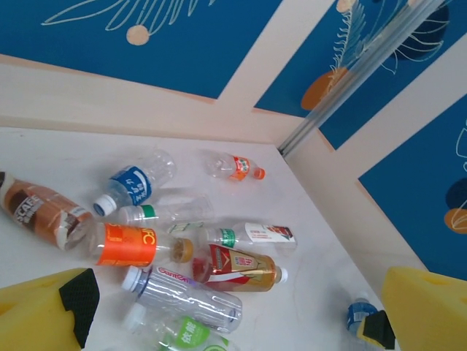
Would the horizontal pixel coordinate of the centre be larger than that of the brown bottle at column 34, row 206?
=> yes
If an object at the centre and the blue-capped bottle at column 130, row 186 were listed from right to left, would the blue-capped bottle at column 130, row 186 be listed before or after the centre object?
=> after
An arrow in the image starts at the brown bottle at column 34, row 206 and ends at the blue-capped bottle at column 130, row 186. Ignoring vertical movement, which way does it point, left or right?
=> right
